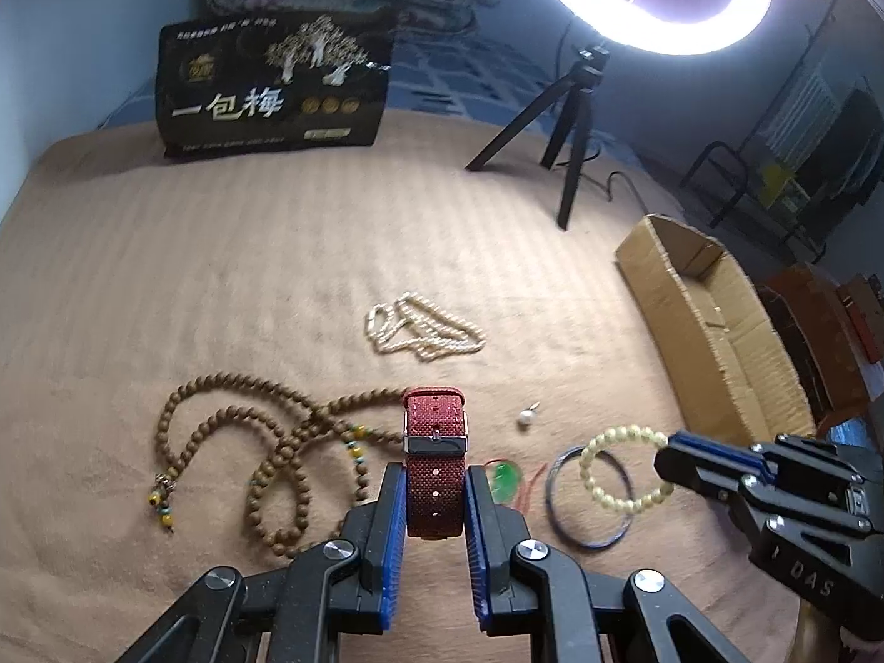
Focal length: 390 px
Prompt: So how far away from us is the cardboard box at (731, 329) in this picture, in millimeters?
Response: I'd say 355 mm.

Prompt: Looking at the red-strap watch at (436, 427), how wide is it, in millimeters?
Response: The red-strap watch at (436, 427): about 18 mm.

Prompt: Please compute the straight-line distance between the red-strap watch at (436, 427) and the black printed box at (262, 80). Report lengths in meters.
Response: Just about 0.367 m.

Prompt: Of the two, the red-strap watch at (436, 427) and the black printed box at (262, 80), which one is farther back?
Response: The black printed box, it's more distant.

